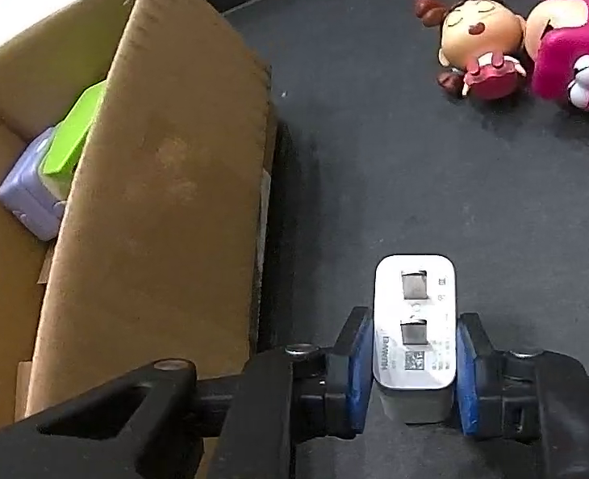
depth at the point at (28, 48) (millimeters)	250
depth at the point at (139, 275) (millimeters)	170
depth at the point at (40, 34) (millimeters)	242
depth at the point at (108, 131) (millimeters)	172
